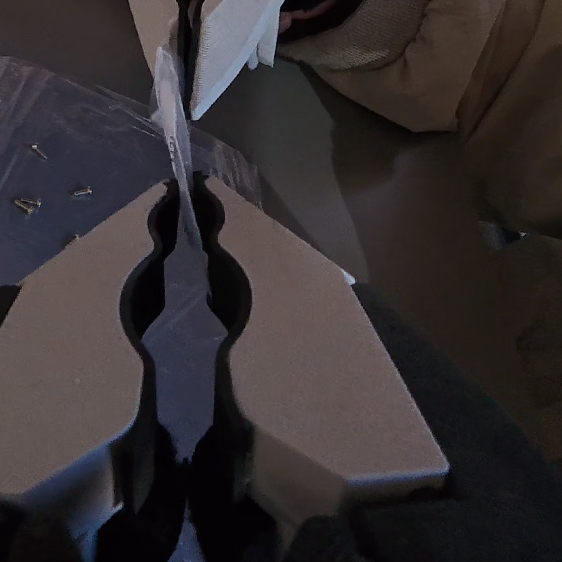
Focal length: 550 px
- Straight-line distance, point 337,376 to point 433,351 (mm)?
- About 17 mm
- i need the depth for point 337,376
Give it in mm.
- About 82 mm
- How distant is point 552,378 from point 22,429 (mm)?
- About 346 mm
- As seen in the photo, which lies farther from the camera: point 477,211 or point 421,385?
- Point 477,211
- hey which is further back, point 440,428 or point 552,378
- Point 552,378
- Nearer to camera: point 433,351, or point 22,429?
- Point 22,429
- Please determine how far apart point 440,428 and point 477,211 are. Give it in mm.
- About 322 mm
